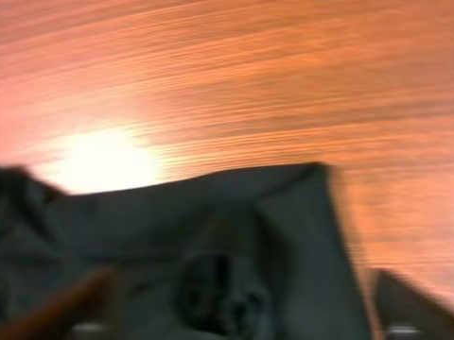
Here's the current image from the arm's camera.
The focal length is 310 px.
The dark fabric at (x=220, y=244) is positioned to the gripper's left.
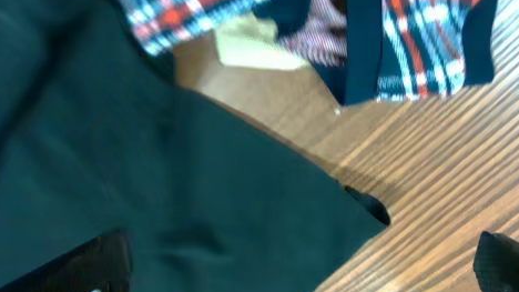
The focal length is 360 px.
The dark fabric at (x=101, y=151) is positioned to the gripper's left.
